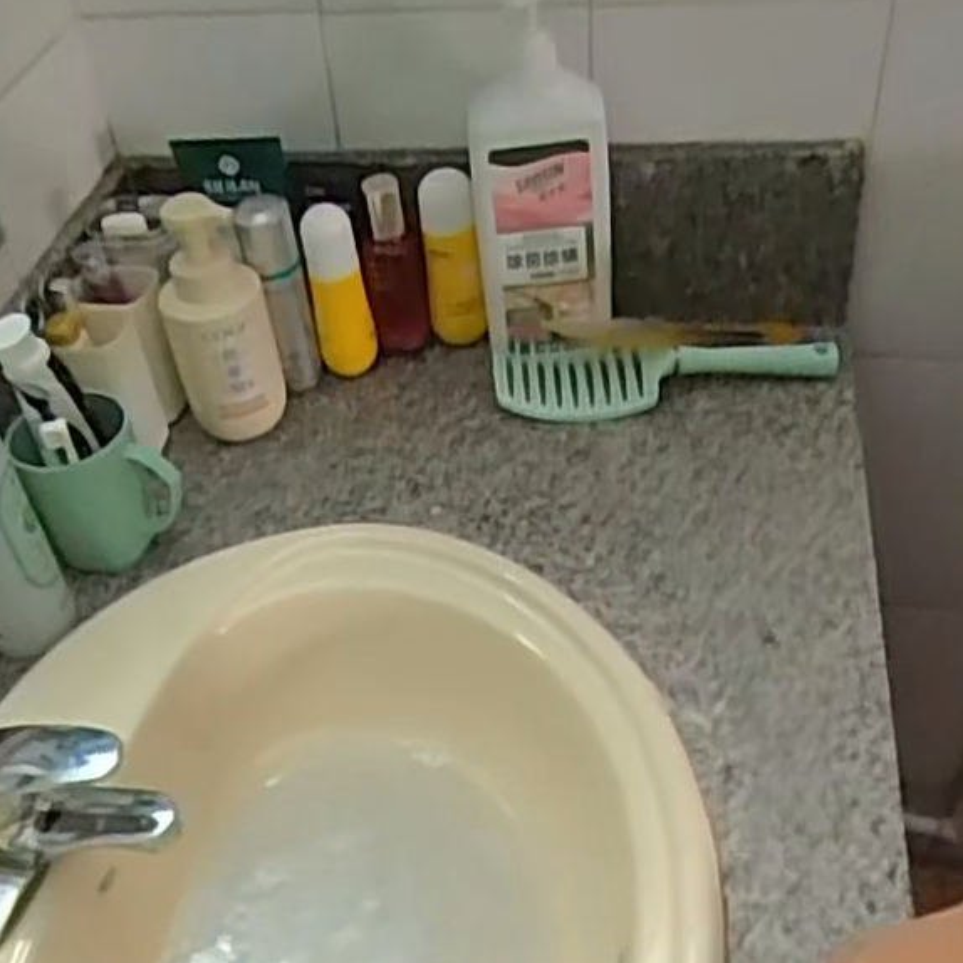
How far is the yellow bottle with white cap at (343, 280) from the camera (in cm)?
95.9
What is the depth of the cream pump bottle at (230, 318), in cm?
91.1
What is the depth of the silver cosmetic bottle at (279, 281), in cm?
94.6
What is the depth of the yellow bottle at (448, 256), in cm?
96.4
